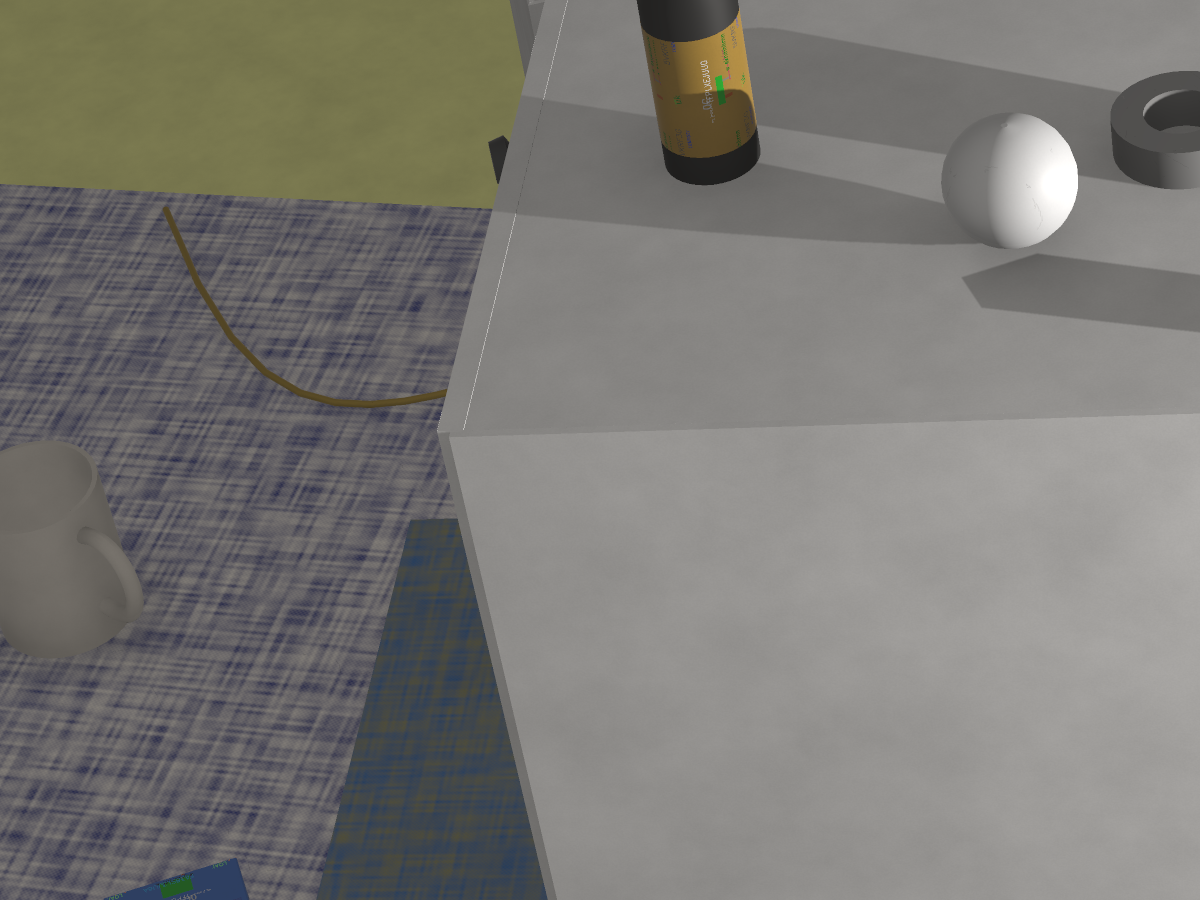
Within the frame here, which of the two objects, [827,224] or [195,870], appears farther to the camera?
[195,870]

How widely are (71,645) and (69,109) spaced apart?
1.78 metres

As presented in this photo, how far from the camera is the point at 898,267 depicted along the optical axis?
153.0 centimetres

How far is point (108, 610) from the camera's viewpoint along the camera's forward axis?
2.09m

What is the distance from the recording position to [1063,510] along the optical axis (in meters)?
1.47

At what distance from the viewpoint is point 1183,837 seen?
1.59 meters

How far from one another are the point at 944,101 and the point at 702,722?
0.971ft

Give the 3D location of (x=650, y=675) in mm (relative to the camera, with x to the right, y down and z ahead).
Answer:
(22, 97, 1565)

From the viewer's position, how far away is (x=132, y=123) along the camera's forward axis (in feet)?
12.35

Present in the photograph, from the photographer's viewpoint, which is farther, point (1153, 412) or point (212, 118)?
point (212, 118)

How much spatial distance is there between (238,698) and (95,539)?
12.1cm

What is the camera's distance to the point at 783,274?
1539 mm

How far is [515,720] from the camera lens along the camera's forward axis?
1.59 meters

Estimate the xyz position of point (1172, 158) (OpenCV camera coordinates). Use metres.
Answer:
(0.241, -0.123, 1.532)

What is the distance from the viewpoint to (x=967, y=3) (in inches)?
65.84

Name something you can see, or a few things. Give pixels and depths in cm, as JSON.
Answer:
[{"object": "mug", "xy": [60, 554], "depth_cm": 206.2}]

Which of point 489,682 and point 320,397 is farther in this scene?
point 320,397

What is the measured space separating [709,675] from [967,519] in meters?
0.15
